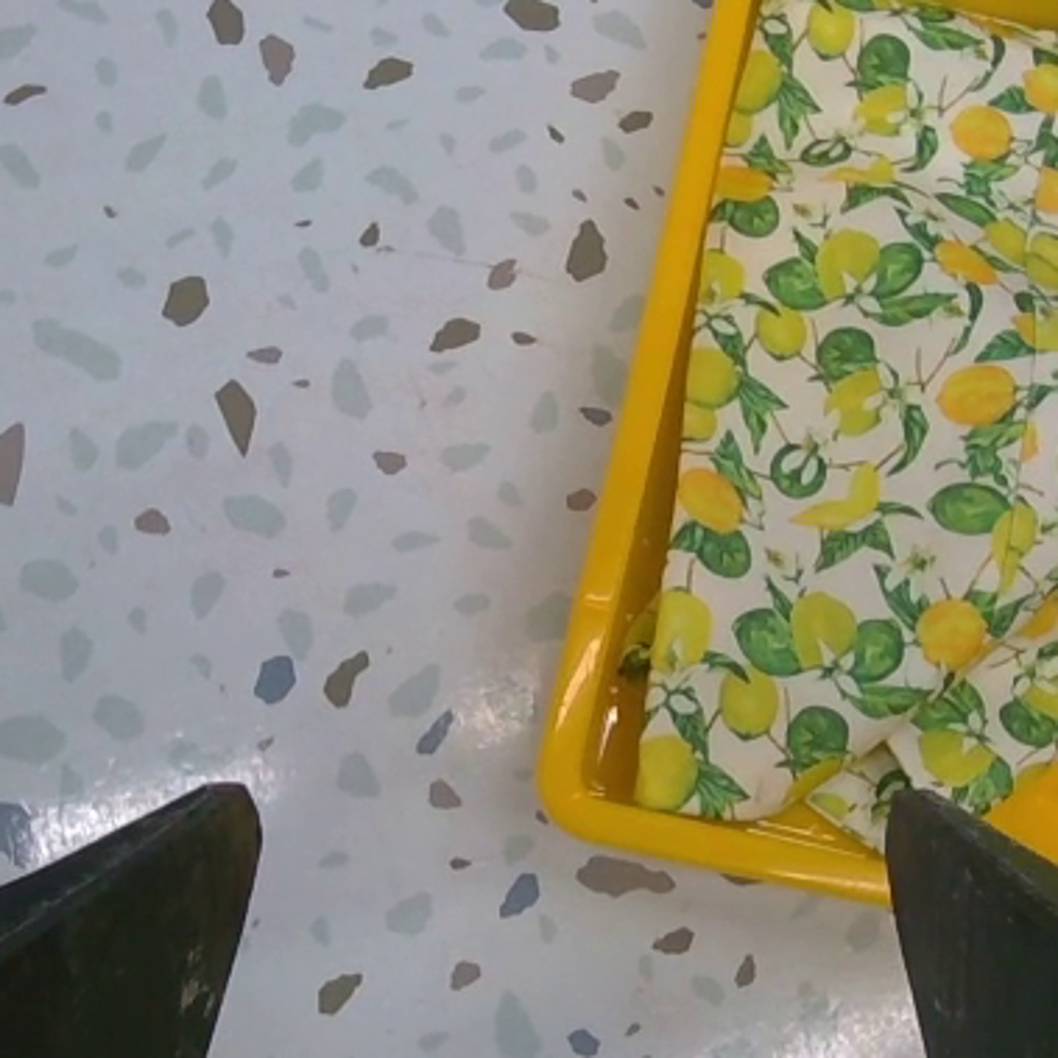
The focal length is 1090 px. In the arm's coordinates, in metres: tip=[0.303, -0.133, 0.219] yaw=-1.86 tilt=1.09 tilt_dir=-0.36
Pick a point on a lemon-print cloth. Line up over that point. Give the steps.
Lemon-print cloth: at (992, 383)
Where the gripper would land: (511, 862)
Gap right in the picture ≈ 0.146 m
Gap up in the picture ≈ 0.146 m
Picture right, in the arm's axes = (cos(yaw), sin(yaw)) = (cos(-1.86), sin(-1.86)) = (-0.285, -0.958)
Picture up, in the arm's axes = (-sin(yaw), cos(yaw)) = (0.958, -0.285)
Move = gap right · picture right + gap up · picture up = 0.146 · (-0.285, -0.958) + 0.146 · (0.958, -0.285) = (0.098, -0.181) m
Goal = tip + move = (0.303, -0.133) + (0.098, -0.181) = (0.401, -0.314) m
Length of the move = √(0.098² + (-0.181)²) = 0.206 m
Lined up to begin with (within 0.02 m)? 0.206 ≥ 0.02, so no
